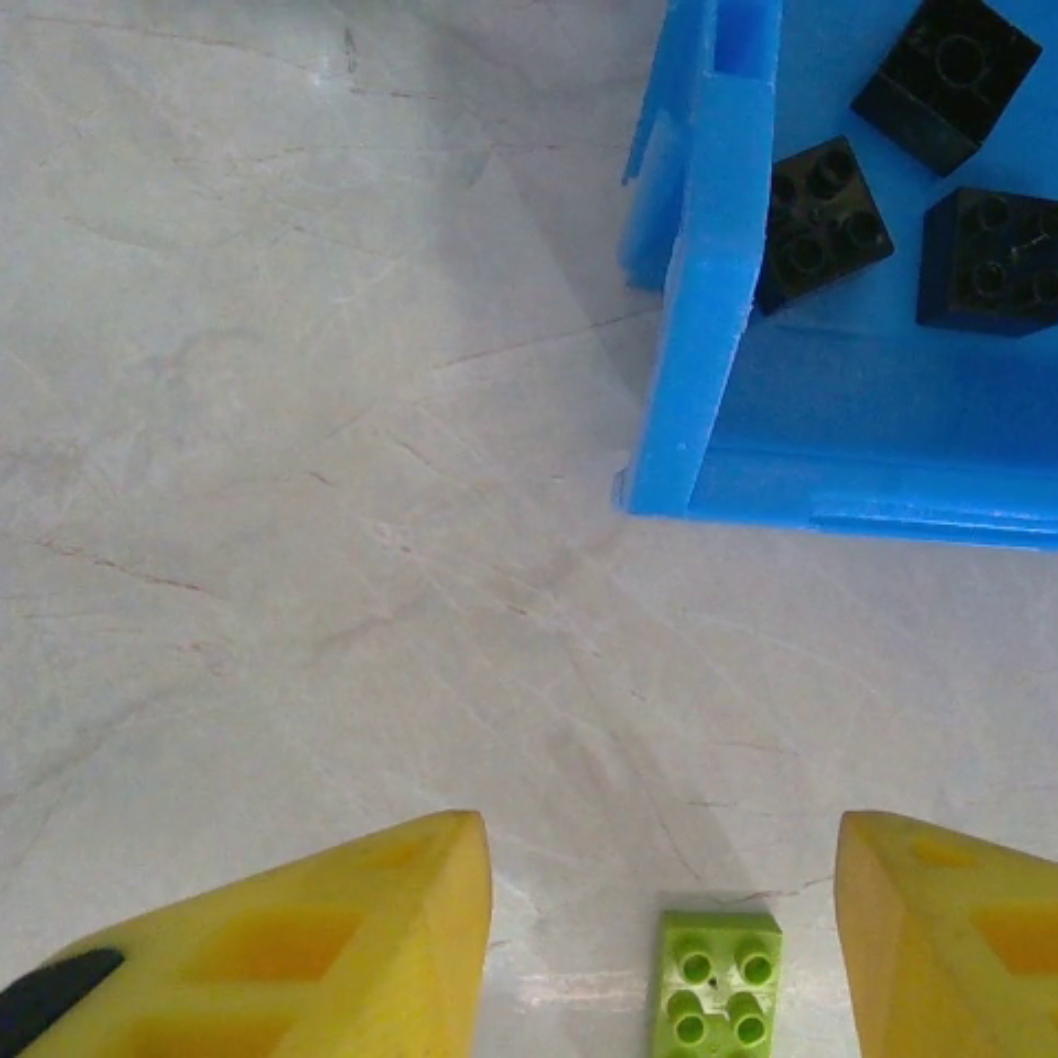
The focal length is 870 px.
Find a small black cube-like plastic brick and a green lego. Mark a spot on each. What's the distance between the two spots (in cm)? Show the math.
Small black cube-like plastic brick: at (940, 93), depth ≈ 21.6 cm
Green lego: at (719, 959), depth ≈ 22.4 cm
Gap in the image plane ≈ 22.9 cm
Depth gap = 22.4 - 21.6 = 0.8 cm
Total distance = sqrt(gap in the image plane^2 + depth gap^2) = sqrt(22.9^2 + 0.8^2) = 22.9 cm
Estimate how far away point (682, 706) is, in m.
0.232
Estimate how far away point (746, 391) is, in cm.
23.0
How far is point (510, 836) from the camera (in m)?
0.226
